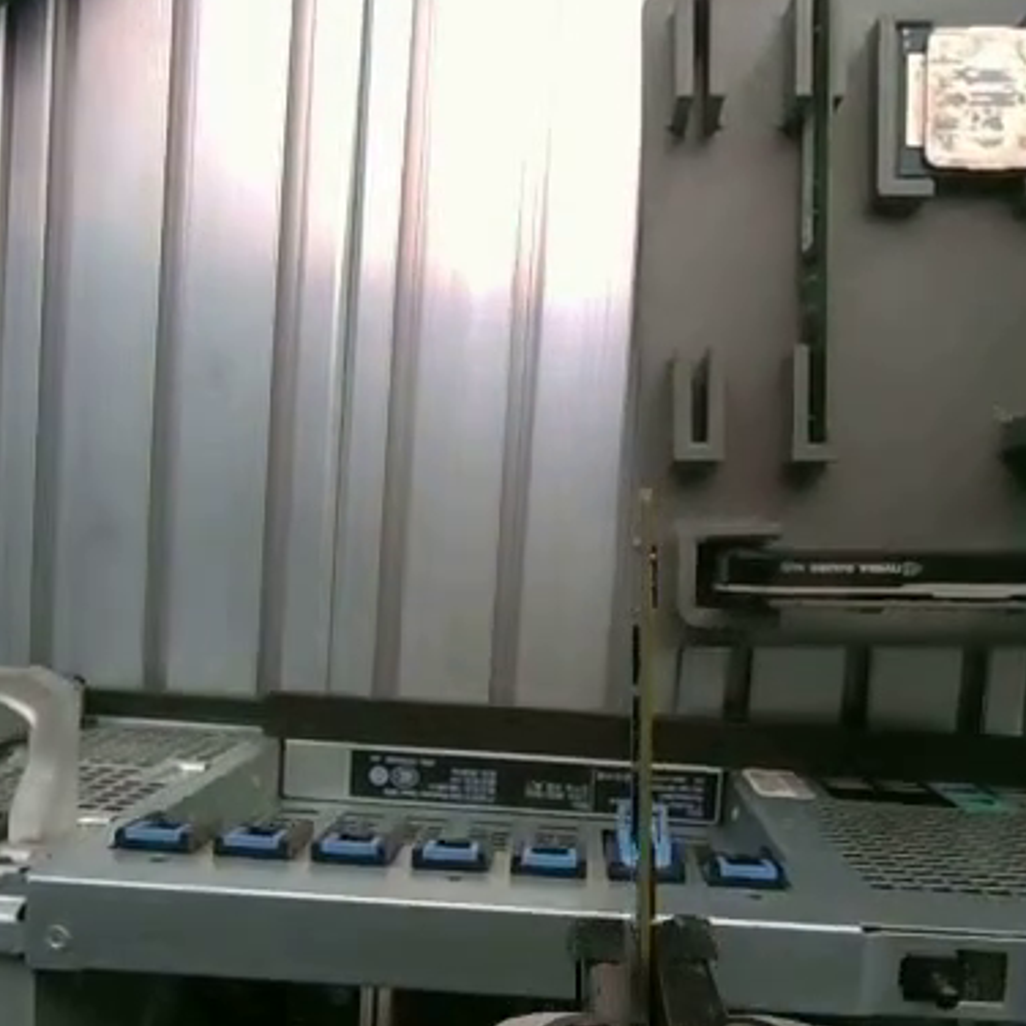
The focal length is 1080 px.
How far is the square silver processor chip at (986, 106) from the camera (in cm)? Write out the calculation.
Real size ≈ 4.4 cm
Edge pixels: (986, 28), (986, 170)
Apparent size = 170 − 28 = 142 px
Distance from the camera = focal length × real size ÷ apparent size = 1080 × 4.4 ÷ 142 = 33.5 cm
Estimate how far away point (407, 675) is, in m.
0.362
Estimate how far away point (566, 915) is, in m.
0.197
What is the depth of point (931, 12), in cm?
34.3
